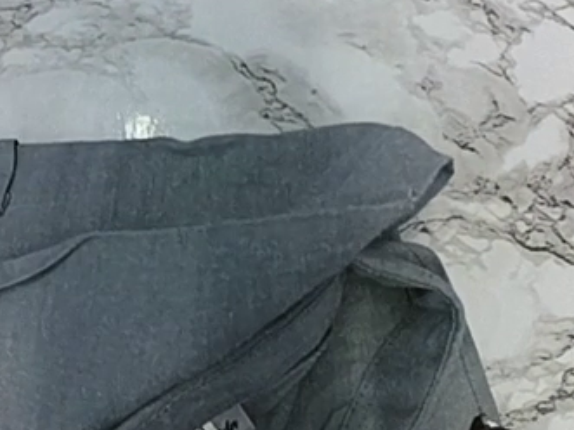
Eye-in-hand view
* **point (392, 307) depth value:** 8 inches
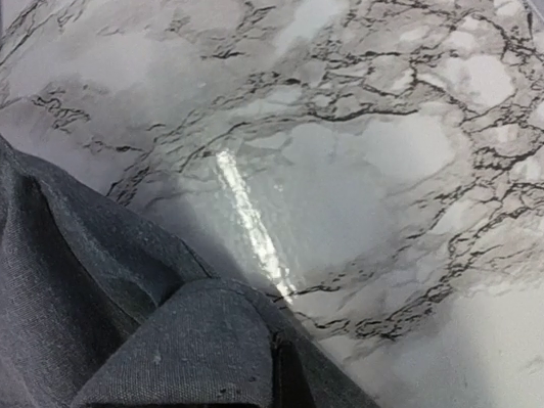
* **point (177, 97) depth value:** 5 inches
